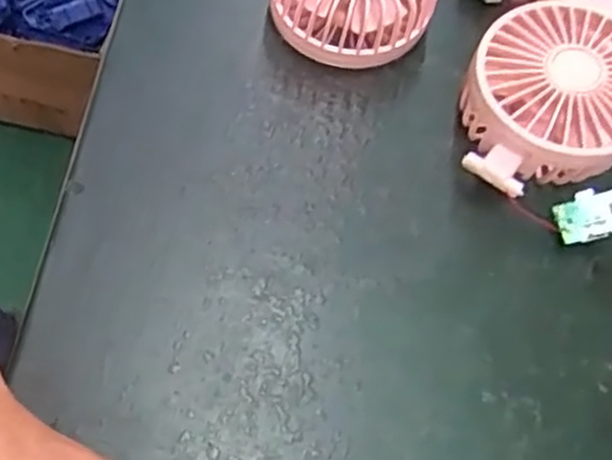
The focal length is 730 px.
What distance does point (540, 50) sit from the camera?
384mm

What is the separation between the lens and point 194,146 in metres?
0.390

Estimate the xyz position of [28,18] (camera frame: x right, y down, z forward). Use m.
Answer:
(-0.410, -0.311, 1.044)

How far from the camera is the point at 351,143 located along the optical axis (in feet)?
1.311

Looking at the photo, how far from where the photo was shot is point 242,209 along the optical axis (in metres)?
0.375

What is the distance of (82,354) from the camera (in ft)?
1.088

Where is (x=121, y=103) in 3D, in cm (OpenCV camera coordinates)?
(-10.3, -7.0, 40.1)

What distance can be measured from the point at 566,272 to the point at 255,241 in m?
0.151

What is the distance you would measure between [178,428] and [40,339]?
78 millimetres

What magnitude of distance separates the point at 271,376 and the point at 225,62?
0.179 m

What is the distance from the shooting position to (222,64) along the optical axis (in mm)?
411

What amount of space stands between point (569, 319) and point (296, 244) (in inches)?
5.24

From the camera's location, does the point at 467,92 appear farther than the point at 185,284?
Yes

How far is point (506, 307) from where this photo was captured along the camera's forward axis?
369 millimetres

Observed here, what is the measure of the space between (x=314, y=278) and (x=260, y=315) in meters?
0.033

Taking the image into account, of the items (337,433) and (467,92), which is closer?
(337,433)

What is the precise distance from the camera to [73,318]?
33.8cm

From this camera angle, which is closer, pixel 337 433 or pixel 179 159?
pixel 337 433

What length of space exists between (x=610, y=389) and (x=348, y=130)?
177 mm

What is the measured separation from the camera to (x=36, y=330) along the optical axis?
33.2 cm

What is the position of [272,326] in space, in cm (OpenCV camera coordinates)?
(-1.7, 4.6, 35.0)
